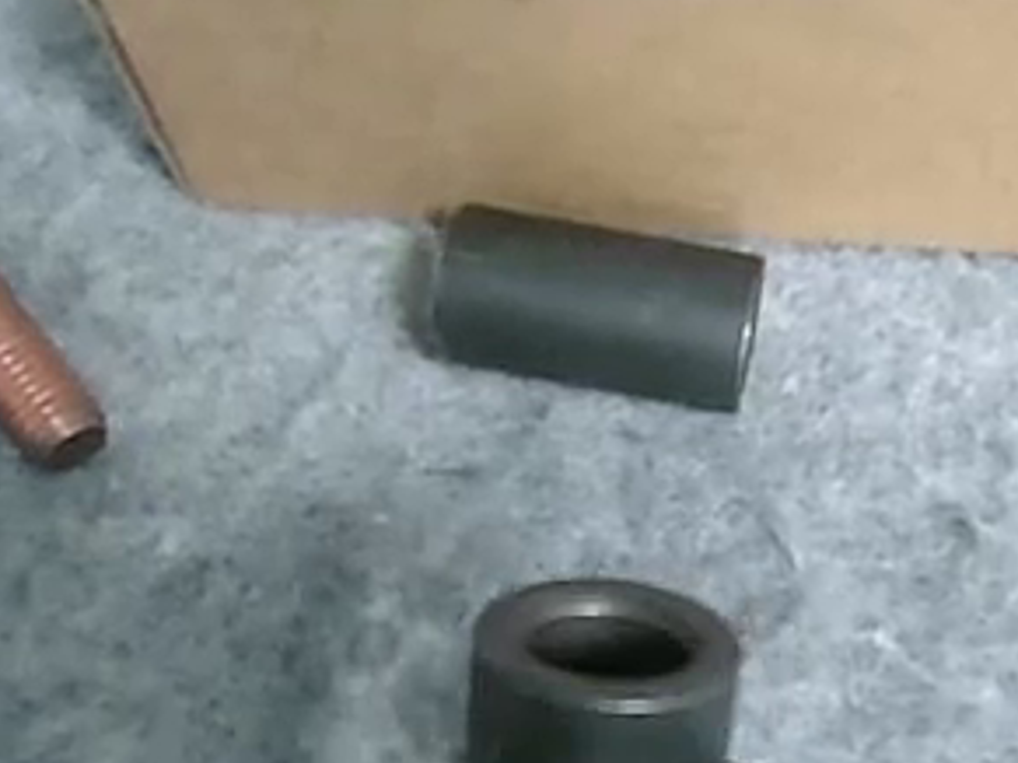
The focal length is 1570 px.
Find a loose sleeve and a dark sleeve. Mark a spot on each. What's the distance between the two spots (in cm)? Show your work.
Loose sleeve: at (596, 309), depth ≈ 16.6 cm
Dark sleeve: at (599, 750), depth ≈ 10.2 cm
Difference in the image plane ≈ 3.7 cm
Depth difference = 16.6 − 10.2 = 6.4 cm
Total distance = √(difference in the image plane² + depth difference²) = √(3.7² + 6.4²) = 7.4 cm
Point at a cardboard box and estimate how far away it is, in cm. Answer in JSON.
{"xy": [907, 103], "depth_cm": 15.8}
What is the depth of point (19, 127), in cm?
19.1
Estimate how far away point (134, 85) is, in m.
0.165
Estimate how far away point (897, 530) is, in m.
0.170
